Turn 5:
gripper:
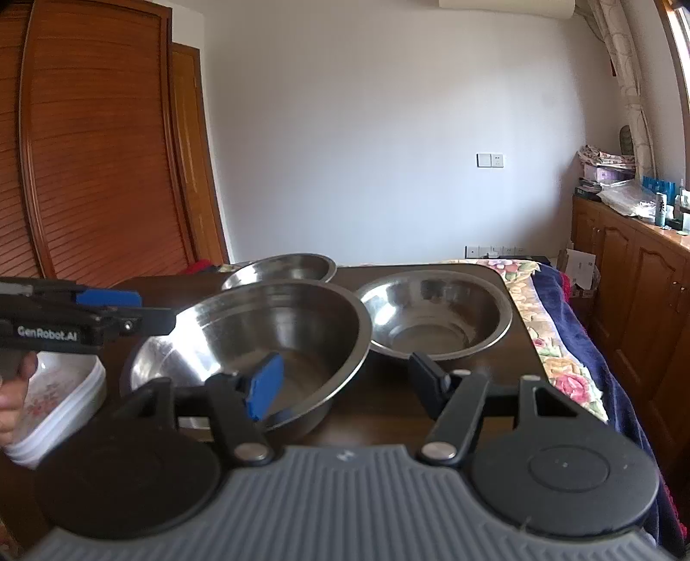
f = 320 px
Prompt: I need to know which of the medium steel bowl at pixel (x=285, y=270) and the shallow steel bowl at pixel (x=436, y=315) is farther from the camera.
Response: Probably the medium steel bowl.

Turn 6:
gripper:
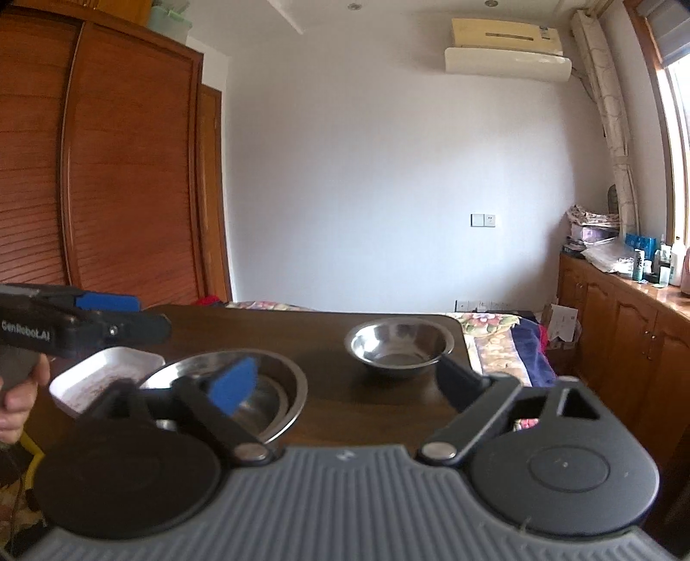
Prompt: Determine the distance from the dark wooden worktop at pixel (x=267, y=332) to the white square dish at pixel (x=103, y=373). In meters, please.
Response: Approximately 0.26 m.

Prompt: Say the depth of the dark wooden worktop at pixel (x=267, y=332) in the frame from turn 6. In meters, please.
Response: I'd say 0.48 m.

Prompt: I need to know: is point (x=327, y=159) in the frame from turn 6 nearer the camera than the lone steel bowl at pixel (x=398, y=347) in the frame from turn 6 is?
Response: nope

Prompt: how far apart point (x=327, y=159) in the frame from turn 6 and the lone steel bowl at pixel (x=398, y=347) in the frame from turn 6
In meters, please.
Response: About 1.95 m.

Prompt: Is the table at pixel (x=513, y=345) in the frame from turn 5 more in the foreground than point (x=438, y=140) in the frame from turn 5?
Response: yep

